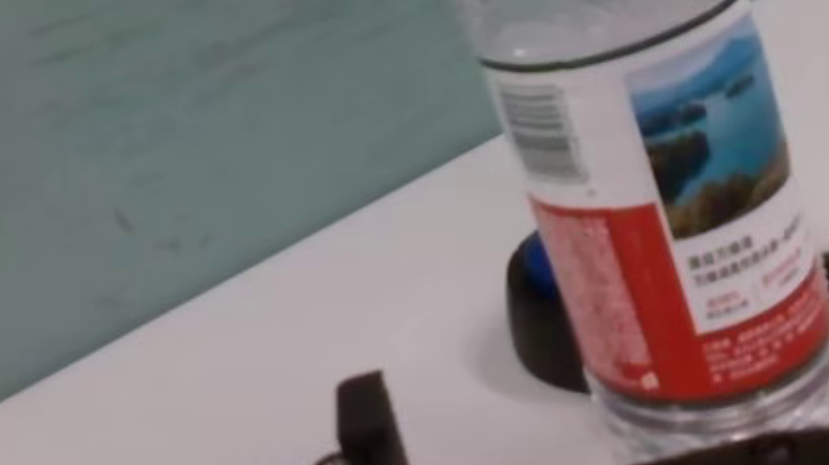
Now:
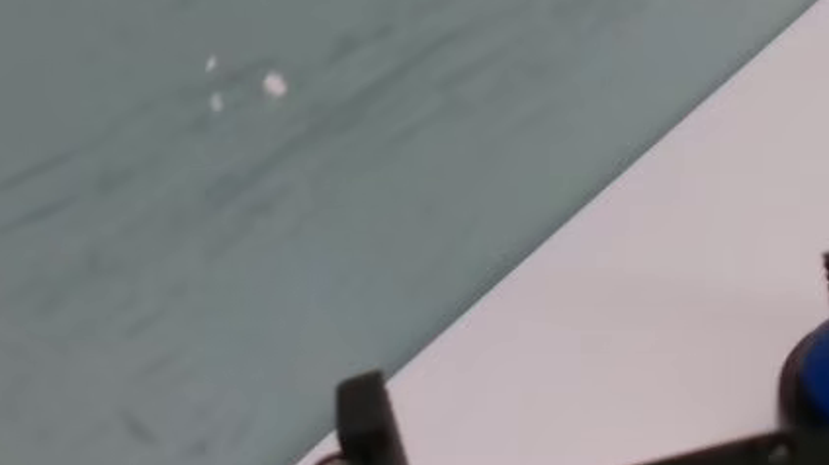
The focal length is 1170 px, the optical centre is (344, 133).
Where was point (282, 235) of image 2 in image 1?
[261, 95]
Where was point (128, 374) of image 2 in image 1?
[120, 180]
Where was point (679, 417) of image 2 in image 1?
[503, 271]
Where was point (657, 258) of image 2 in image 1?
hidden
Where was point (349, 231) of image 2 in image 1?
[322, 99]
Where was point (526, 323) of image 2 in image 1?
[456, 191]
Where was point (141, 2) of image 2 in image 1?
out of view
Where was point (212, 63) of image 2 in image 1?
out of view
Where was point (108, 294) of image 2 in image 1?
[109, 120]
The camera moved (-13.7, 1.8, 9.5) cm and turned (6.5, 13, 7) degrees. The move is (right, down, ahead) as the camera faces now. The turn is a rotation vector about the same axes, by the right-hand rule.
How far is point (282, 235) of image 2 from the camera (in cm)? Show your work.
In image 1: (261, 95)
Lens distortion: small
With the camera's turn undone = (261, 95) rotated by (-6.5, -13, -7) degrees = (-11, 257)
Shift in x = -11 - 282 = -293 px
Pixels from centre = -11 - 344 = -355 px
Depth = (focal length * move right - pixels from centre * move ahead) / shift = (1170 * (-13.7) - (-355) * 9.5) / (-293) = (-16029 - (-3372.5)) / (-293) = -12656.5 / (-293) = 43.2 cm
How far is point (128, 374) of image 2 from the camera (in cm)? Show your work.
In image 1: (120, 180)
Lens distortion: small
With the camera's turn undone = (120, 180) rotated by (-6.5, -13, -7) degrees = (-161, 370)
Shift in x = -161 - 128 = -289 px
Pixels from centre = -161 - 344 = -505 px
Depth = (focal length * move right - pixels from centre * move ahead) / shift = (1170 * (-13.7) - (-505) * 9.5) / (-289) = (-16029 - (-4797.5)) / (-289) = -11231.5 / (-289) = 38.9 cm
